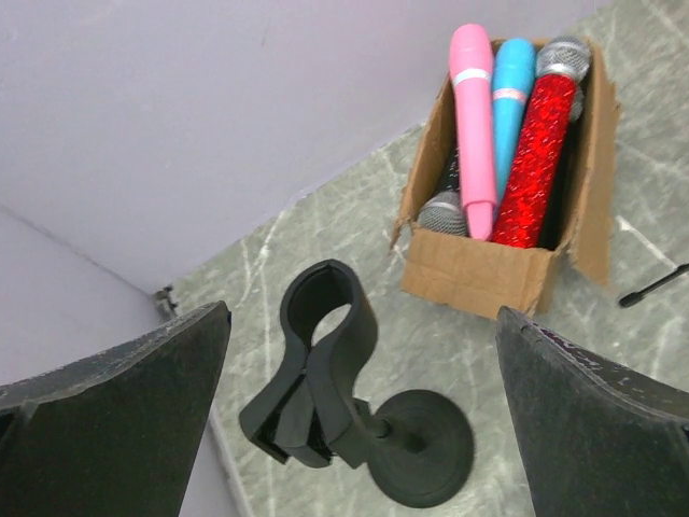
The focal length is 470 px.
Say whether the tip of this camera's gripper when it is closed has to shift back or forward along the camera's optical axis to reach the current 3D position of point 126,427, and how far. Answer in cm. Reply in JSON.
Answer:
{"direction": "back", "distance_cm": 5.5}

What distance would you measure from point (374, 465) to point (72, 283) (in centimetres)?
37.5

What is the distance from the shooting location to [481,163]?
0.41 meters

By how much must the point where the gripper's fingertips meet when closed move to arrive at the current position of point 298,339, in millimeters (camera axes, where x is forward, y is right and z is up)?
(76, -27, -21)

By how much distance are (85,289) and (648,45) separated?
29.84 inches

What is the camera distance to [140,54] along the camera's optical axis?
0.44 meters

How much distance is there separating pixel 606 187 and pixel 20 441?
1.527 ft

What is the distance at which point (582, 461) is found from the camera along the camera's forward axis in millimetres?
83

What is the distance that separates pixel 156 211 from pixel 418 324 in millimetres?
341

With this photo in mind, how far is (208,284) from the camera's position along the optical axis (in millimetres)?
638

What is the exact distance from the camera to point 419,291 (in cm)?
40.3

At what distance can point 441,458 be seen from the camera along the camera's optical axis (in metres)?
0.43

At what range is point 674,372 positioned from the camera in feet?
1.35

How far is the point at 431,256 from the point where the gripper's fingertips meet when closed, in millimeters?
268

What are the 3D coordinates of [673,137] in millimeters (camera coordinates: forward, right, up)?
(512, 385, 142)

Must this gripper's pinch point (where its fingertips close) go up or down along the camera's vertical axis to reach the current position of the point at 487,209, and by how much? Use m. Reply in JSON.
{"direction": "up", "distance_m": 0.061}

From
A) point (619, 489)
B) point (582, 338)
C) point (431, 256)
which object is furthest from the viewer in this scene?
point (582, 338)

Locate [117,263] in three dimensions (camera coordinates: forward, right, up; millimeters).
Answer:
(613, -287, -6)

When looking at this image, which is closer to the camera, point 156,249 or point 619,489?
point 619,489

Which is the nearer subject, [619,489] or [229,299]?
[619,489]

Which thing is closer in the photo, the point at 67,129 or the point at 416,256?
the point at 416,256

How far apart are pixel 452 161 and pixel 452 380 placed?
226mm

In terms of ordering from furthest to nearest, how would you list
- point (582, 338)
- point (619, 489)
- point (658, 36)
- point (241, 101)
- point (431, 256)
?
point (658, 36) → point (241, 101) → point (582, 338) → point (431, 256) → point (619, 489)

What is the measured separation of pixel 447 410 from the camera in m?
0.46

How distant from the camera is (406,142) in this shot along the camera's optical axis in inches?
25.04

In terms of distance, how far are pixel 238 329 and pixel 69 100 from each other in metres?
0.30

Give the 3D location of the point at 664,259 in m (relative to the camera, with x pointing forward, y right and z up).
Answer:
(0.457, 0.334, 0.000)
